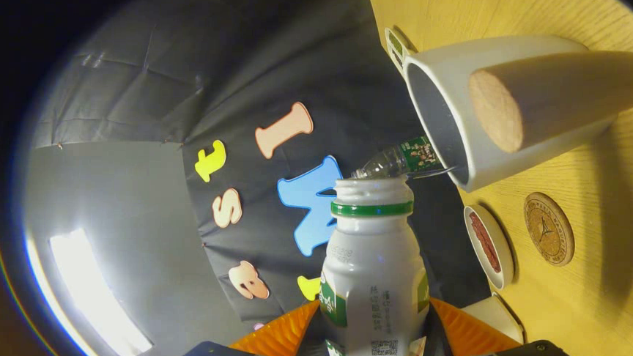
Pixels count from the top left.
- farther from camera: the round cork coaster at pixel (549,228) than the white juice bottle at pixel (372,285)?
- yes
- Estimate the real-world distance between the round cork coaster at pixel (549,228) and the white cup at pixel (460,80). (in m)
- 0.200 metres
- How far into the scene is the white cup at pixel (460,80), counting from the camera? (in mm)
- 69 millimetres
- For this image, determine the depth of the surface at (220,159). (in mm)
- 935 millimetres
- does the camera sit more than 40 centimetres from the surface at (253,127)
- yes
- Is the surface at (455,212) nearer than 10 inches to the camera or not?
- no
